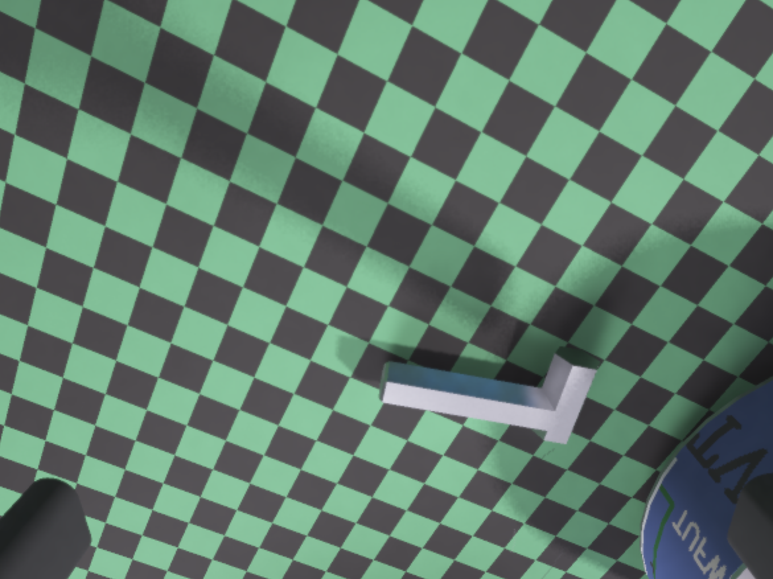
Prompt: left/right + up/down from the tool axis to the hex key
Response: Move 1.8 centimeters right and 0.6 centimeters up to align with the hex key.

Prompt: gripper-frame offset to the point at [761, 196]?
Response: Estimate: 6.4 centimeters right, 4.3 centimeters up and 3.2 centimeters forward.

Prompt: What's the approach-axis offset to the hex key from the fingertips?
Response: I'd say 2.5 centimeters.

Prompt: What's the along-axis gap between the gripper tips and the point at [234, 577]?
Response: 3.2 centimeters more.

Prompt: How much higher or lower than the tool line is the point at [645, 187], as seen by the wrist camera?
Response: It's 4.5 centimeters up.

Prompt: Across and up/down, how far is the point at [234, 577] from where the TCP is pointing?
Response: You'd go 4.2 centimeters left and 5.3 centimeters down.

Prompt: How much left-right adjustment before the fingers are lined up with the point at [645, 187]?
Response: 4.3 centimeters right.

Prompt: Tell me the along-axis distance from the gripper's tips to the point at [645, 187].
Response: 3.2 centimeters in the pointing direction.

